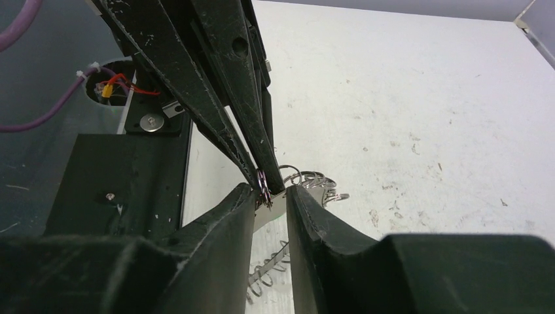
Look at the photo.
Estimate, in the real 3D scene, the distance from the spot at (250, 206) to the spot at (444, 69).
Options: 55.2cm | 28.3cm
55.2cm
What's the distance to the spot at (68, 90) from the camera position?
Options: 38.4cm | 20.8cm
38.4cm
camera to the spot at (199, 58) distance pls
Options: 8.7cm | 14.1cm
14.1cm
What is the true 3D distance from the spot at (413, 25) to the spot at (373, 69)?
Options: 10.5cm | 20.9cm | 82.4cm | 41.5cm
20.9cm
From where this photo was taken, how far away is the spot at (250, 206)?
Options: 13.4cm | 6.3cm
13.4cm
